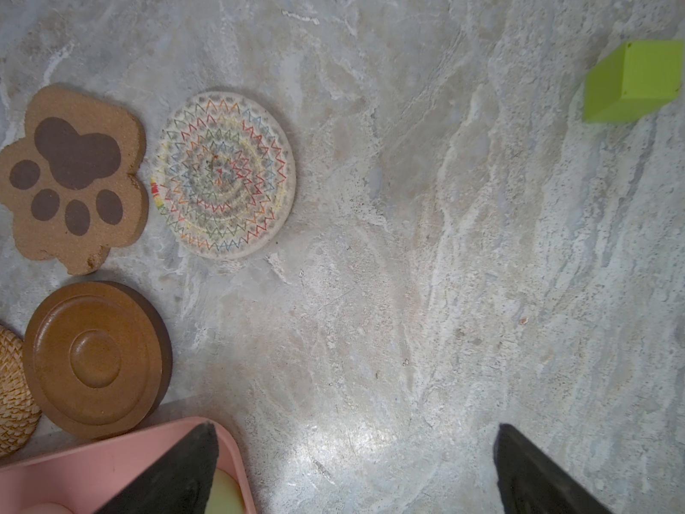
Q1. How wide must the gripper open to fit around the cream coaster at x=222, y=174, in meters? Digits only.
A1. 0.108

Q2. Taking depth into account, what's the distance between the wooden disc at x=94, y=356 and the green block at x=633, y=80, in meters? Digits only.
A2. 0.397

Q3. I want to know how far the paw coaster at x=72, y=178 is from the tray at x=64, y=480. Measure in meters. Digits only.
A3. 0.221

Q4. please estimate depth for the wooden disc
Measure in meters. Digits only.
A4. 0.223

